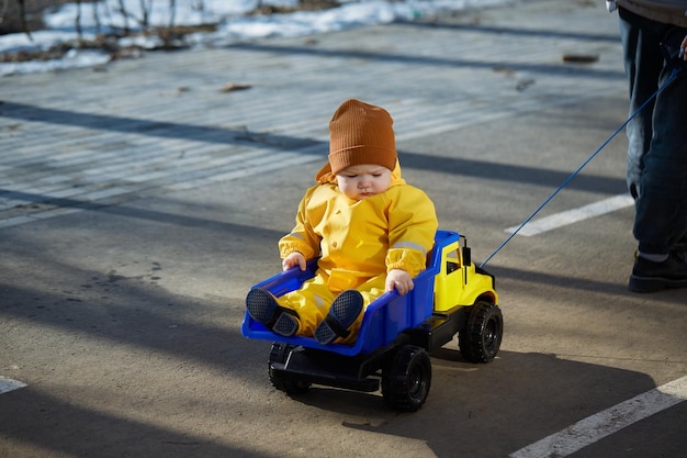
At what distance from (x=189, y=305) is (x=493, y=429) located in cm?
186

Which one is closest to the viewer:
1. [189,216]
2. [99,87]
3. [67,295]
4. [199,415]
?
[199,415]

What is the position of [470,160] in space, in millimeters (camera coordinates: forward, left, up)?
(8258, -923, 496)

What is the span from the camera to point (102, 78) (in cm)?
1091

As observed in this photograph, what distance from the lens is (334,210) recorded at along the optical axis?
176 inches

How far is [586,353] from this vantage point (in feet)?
16.1

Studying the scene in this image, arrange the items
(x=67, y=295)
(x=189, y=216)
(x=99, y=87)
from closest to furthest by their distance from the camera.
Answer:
(x=67, y=295) → (x=189, y=216) → (x=99, y=87)

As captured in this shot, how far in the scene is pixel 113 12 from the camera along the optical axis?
47.7 feet

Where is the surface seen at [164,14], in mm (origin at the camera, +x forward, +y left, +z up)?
(14414, 2281, 2721)

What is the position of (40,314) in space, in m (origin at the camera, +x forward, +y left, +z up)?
(5.27, 1.41, -0.40)

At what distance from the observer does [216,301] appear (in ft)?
18.0

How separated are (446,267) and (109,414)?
1.44m

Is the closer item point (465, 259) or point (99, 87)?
point (465, 259)

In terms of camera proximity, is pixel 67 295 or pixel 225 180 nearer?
pixel 67 295

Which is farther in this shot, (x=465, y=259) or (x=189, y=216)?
(x=189, y=216)

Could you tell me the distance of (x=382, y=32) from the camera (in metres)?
13.5

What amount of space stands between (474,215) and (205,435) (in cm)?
330

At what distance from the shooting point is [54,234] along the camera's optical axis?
21.3 ft

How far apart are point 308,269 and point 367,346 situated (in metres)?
0.61

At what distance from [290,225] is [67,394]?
2.56 meters

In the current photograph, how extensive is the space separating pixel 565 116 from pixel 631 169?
12.6ft

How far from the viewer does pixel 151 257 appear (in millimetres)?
6133

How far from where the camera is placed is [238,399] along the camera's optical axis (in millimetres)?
4379
